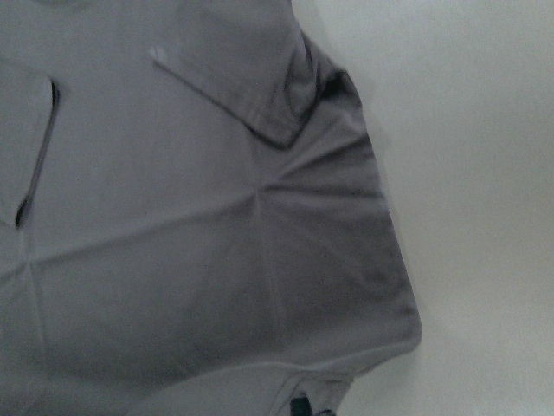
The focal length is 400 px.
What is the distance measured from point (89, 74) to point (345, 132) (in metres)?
0.273

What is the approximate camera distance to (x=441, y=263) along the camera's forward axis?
31.0cm

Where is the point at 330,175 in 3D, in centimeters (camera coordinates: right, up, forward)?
(4.3, 2.6, 33.0)

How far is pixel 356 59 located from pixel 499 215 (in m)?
0.166

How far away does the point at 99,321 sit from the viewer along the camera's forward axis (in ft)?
1.226

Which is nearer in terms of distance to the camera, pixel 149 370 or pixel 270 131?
pixel 270 131

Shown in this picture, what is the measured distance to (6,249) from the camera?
0.402m

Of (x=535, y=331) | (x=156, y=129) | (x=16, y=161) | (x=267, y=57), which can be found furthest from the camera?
(x=16, y=161)

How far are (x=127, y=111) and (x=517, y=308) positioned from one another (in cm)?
37.8

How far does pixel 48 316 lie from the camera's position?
0.387 m

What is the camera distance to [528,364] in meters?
0.292

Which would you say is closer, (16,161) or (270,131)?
(270,131)

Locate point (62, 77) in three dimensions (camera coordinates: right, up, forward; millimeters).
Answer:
(-225, 135, 418)

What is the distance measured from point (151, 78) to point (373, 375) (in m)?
0.334

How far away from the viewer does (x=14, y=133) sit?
417 mm

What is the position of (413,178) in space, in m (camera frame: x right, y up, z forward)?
(0.107, 0.022, 0.317)

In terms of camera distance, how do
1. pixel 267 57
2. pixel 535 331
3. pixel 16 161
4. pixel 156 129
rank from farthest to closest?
pixel 16 161
pixel 156 129
pixel 267 57
pixel 535 331

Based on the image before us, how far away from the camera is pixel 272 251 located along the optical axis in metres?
0.338

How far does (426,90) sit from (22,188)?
394 mm

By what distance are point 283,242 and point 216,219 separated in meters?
0.062

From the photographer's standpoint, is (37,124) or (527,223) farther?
(37,124)

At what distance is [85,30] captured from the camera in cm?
41.2

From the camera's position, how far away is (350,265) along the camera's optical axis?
12.76 inches
